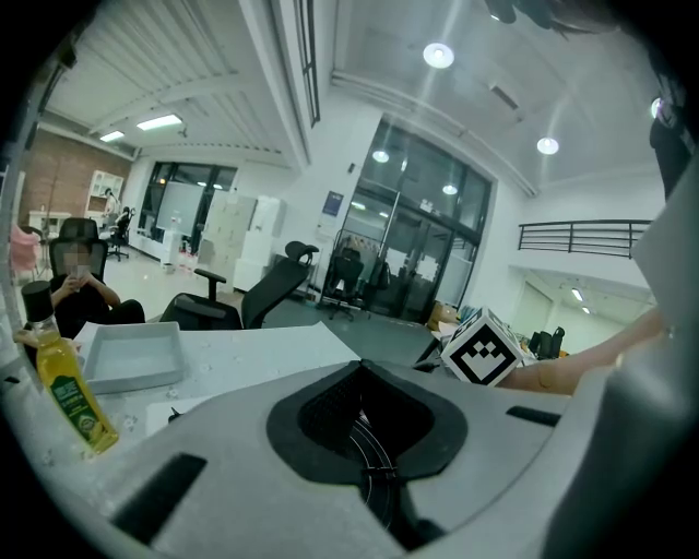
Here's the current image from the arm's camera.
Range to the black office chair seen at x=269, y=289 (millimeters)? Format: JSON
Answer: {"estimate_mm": 980}
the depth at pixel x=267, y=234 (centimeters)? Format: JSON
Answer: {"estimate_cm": 255.2}
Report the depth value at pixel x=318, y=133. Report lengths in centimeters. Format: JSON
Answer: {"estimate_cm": 268.1}
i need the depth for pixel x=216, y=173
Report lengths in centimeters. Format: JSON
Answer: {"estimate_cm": 272.9}
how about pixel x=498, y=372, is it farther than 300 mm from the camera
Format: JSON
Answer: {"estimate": false}
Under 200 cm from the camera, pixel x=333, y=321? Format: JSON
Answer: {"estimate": false}
